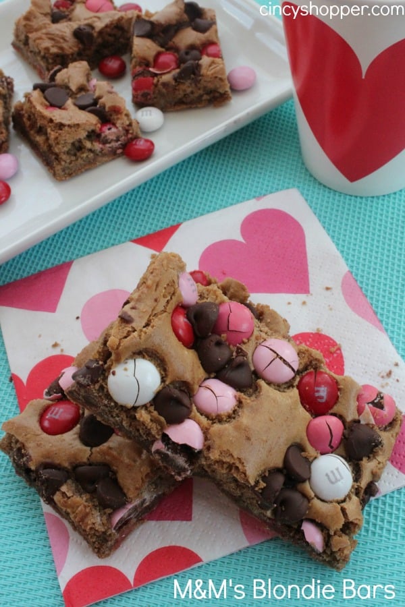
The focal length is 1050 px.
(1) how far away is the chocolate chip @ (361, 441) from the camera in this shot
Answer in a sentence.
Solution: Looking through the camera, the chocolate chip @ (361, 441) is about 0.290 m away.
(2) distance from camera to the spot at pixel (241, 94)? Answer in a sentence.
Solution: From the lens, the spot at pixel (241, 94) is about 0.382 m away.
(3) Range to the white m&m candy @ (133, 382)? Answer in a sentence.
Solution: The white m&m candy @ (133, 382) is at a depth of 0.272 m.
